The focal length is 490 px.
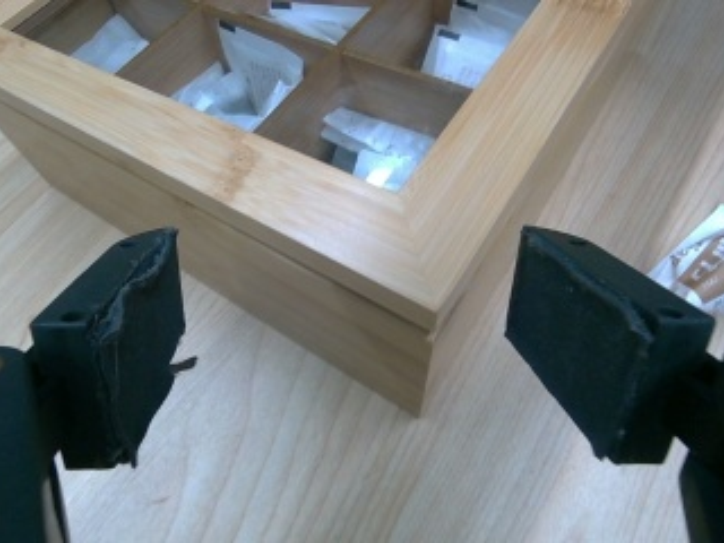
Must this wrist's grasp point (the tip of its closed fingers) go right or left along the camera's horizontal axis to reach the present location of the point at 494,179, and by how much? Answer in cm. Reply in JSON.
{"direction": "right", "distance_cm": 3.5}

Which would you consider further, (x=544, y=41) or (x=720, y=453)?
(x=544, y=41)

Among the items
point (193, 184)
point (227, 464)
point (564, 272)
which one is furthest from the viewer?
point (227, 464)

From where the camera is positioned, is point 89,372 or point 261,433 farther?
point 261,433

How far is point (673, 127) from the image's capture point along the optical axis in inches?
9.67

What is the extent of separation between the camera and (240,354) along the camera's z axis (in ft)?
0.653

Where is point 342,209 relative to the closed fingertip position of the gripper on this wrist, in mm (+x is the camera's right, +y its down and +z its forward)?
(-4, -18, 15)

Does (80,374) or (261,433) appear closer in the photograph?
(80,374)

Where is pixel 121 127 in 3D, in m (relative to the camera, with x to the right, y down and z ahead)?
(-0.077, -0.046, 0.149)

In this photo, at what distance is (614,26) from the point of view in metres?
0.156

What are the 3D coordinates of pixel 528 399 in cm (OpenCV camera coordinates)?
(6.0, 4.7, 18.5)

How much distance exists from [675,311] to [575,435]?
0.117 m

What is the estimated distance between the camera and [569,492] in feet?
0.556

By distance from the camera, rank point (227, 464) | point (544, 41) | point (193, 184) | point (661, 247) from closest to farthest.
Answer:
point (193, 184) → point (544, 41) → point (227, 464) → point (661, 247)

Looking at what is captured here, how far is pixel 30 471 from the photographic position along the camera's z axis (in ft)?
0.163

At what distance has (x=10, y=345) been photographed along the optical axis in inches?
8.10

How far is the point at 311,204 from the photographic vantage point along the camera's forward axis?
0.129 meters

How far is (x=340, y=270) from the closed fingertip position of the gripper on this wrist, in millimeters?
11

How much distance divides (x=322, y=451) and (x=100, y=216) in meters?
0.161

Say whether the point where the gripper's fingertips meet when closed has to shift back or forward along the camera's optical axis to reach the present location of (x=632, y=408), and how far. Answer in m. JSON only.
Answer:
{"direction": "back", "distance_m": 0.032}

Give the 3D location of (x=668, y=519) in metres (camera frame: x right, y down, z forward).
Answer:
(0.097, 0.079, 0.165)

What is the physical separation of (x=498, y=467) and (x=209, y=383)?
4.43 inches

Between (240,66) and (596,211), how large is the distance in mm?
165

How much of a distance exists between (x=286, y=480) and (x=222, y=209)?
10.1 cm

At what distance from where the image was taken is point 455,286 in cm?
11.8

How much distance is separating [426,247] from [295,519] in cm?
11.0

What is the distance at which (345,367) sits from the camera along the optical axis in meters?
0.186
